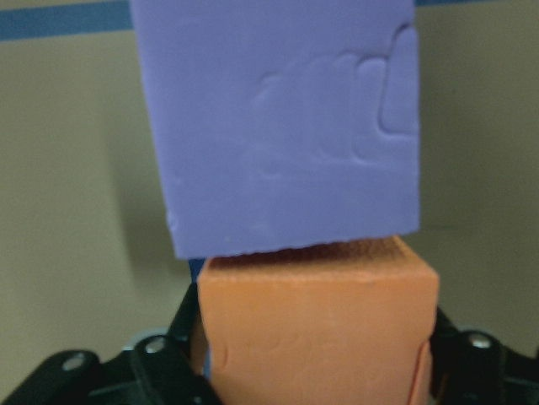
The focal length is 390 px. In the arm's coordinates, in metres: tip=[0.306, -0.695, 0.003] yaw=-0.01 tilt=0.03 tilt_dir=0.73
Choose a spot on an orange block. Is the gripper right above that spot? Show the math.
Orange block: pixel (320, 330)
Going straight down, the gripper lands at: (304, 296)
Offset right in the image ≈ 0.001 m
Offset up in the image ≈ 0.018 m (measured in the arm's xy plane; from this camera angle, the point appears below the landing spot)
Image right, in the arm's axes = (cos(yaw), sin(yaw)) = (cos(-0.01), sin(-0.01)) = (1.000, -0.010)
Image up, in the arm's axes = (-sin(yaw), cos(yaw)) = (0.010, 1.000)
Move = offset right × image right + offset up × image up = 0.001 × (1.000, -0.010) + 0.018 × (0.010, 1.000) = (0.001, 0.018) m
Target = tip + move = (0.306, -0.695) + (0.001, 0.018) = (0.307, -0.677) m
Length of the move = √(0.001² + 0.018²) = 0.018 m
Lined up (within 0.02 m)? 0.018 < 0.02, so yes
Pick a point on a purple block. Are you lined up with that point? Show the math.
Purple block: pixel (286, 126)
Going straight down, the gripper lands at: (304, 296)
Offset right in the image ≈ -0.008 m
Offset up in the image ≈ 0.068 m
Image right, in the arm's axes = (cos(yaw), sin(yaw)) = (cos(-0.01), sin(-0.01)) = (1.000, -0.010)
Image up, in the arm's axes = (-sin(yaw), cos(yaw)) = (0.010, 1.000)
Move = offset right × image right + offset up × image up = -0.008 × (1.000, -0.010) + 0.068 × (0.010, 1.000) = (-0.007, 0.068) m
Target = tip + move = (0.306, -0.695) + (-0.007, 0.068) = (0.299, -0.627) m
Length of the move = √((-0.007)² + 0.068²) = 0.068 m
Lined up (within 0.02 m)? 0.068 ≥ 0.02, so no
